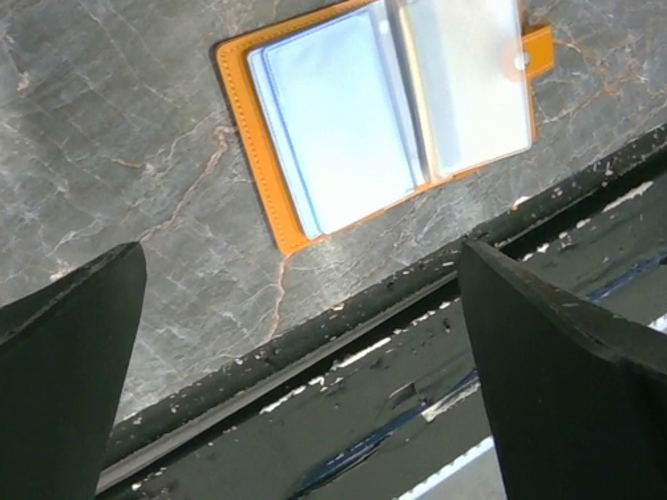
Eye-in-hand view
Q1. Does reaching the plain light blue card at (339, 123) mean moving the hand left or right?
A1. right

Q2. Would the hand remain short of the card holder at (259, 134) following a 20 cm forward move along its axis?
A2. no

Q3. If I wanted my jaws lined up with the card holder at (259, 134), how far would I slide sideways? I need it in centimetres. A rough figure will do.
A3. left 2 cm

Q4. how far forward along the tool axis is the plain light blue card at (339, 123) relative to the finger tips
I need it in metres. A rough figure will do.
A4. around 0.11 m

